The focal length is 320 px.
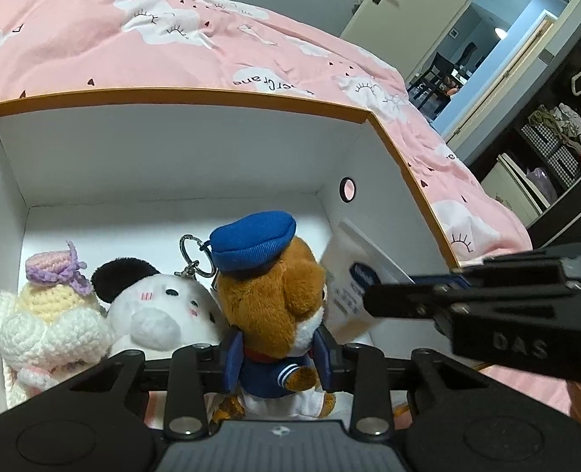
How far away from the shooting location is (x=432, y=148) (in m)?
0.709

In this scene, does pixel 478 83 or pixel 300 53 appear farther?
pixel 478 83

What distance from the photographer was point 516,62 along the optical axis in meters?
2.074

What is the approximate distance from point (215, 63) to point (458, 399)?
23.10 inches

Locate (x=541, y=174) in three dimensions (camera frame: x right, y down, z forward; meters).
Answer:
(1.571, -0.414, 1.507)

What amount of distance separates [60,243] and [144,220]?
75 millimetres

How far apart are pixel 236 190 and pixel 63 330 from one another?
19.7cm

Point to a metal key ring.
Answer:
(212,258)

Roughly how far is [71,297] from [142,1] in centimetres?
61.3

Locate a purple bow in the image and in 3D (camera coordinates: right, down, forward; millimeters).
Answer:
(80, 282), at (-117, 25, 149)

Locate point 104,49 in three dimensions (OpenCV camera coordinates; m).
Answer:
(-0.283, -0.296, 0.367)

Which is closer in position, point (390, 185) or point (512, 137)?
point (390, 185)

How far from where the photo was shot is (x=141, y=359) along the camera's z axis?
0.085 meters

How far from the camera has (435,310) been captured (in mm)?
119

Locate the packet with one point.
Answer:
[353,283]

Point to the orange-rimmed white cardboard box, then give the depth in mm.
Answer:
(176, 151), 223 mm

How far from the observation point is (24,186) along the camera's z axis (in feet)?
0.607

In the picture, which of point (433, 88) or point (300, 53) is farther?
point (433, 88)

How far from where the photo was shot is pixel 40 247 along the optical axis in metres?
0.195

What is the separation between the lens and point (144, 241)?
235 millimetres

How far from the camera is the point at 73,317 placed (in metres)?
0.124
